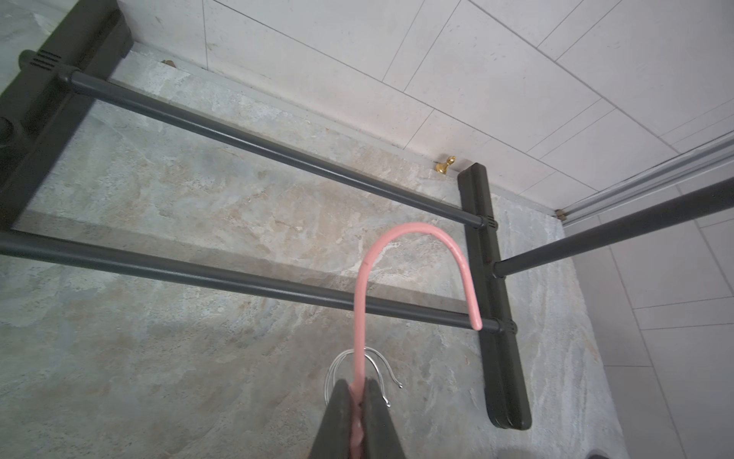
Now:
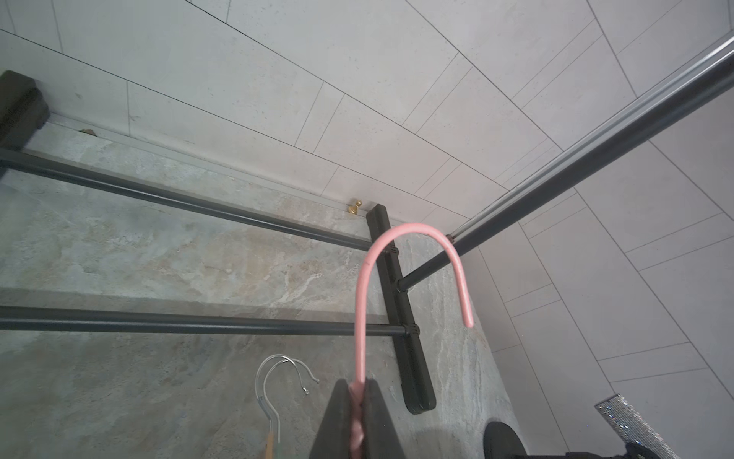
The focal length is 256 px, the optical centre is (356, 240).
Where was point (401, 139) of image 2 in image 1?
[531, 70]
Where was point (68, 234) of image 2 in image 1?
[146, 173]
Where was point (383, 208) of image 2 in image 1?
[482, 168]
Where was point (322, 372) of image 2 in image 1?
[393, 358]
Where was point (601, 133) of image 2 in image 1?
out of view
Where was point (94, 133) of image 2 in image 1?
[174, 64]
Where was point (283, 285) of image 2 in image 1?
[356, 251]
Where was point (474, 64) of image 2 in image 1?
out of view
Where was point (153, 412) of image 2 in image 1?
[218, 373]
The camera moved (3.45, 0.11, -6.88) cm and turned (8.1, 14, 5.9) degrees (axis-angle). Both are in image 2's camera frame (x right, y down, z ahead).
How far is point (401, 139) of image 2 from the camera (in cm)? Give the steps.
Same point in image 1: (531, 70)
Lens distortion: small, but non-square pixels can throw off triangulation
Depth ≈ 47.5 cm
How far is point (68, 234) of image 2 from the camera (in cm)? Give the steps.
Same point in image 1: (146, 173)
Lens distortion: small
Without the rotation = (146, 173) rotated by (-8.1, -14, -5.9) degrees = (14, 228)
Parallax in x = 14 − 68 = -54 px
Pixels from centre = 14 − 356 = -342 px
Depth = (focal length × move right − pixels from centre × move ahead) ÷ parallax = (256 × 3.45 − (-342) × (-6.88)) ÷ (-54) = (883.2 − 2352.96) ÷ (-54) = -1469.76 ÷ (-54) = 27.2 cm
